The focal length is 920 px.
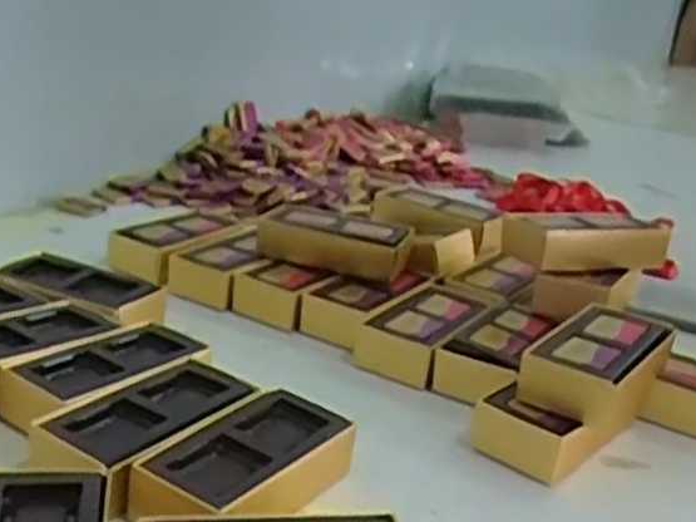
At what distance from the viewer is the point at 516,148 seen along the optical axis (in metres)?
1.483

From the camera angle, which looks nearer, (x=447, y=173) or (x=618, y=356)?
(x=618, y=356)

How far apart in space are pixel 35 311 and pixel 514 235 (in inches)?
13.88

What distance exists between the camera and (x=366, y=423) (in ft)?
1.815

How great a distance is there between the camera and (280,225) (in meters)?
0.720

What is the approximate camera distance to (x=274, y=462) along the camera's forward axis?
0.445 meters

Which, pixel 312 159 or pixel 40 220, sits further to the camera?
pixel 312 159

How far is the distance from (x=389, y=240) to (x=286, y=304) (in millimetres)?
106

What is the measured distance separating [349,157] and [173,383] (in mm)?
703

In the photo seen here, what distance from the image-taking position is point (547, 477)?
51.1cm

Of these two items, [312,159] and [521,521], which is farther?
[312,159]

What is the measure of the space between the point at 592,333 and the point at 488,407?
3.43 inches

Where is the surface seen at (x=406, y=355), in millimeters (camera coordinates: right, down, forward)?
(39, 63, 608)

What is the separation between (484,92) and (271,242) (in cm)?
87.9

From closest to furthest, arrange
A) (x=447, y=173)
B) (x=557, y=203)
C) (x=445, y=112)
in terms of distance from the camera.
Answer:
(x=557, y=203) → (x=447, y=173) → (x=445, y=112)

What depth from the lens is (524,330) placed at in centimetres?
63.4

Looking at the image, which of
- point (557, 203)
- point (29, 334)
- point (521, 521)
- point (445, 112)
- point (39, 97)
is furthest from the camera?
point (445, 112)

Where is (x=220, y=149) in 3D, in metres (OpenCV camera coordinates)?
(-0.146, -0.127, 1.046)

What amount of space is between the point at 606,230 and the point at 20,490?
17.36 inches

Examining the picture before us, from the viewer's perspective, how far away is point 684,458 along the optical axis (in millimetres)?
560

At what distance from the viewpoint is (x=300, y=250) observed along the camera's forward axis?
71.8 centimetres

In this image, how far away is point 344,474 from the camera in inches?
19.22

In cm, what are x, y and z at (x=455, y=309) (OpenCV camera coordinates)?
(7.9, 3.5, 67.5)
